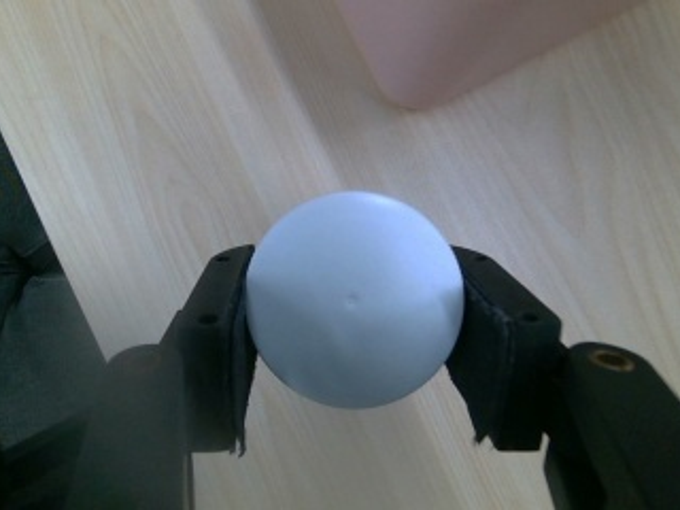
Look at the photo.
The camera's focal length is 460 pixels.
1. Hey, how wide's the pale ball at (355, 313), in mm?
The pale ball at (355, 313) measures 40 millimeters across.
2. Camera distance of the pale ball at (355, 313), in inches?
The camera is separated from the pale ball at (355, 313) by 3.2 inches.
